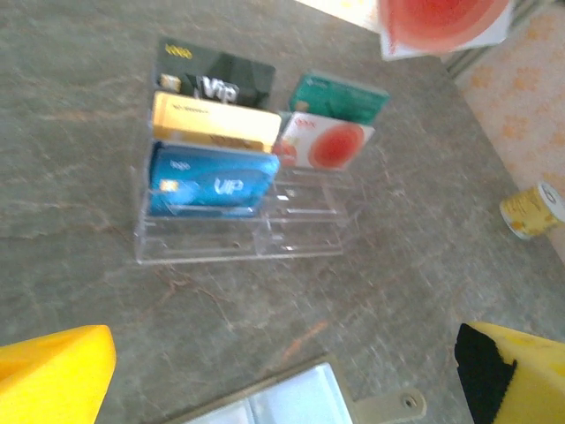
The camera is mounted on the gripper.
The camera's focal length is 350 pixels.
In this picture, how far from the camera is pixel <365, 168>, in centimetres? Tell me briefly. I'd estimate 44.3 cm.
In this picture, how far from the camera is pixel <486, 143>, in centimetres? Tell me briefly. I'd estimate 67.6 cm.
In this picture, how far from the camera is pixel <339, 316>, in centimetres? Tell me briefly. I'd estimate 31.5 cm.
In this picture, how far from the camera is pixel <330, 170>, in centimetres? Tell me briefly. I'd estimate 32.0 cm.
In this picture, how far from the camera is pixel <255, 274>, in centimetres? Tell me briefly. I'd estimate 29.5 cm.
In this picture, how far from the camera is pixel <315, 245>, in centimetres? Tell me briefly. I'd estimate 34.0 cm.
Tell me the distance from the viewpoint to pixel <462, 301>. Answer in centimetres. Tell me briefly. Pixel <462, 301> sits about 40.9 cm away.
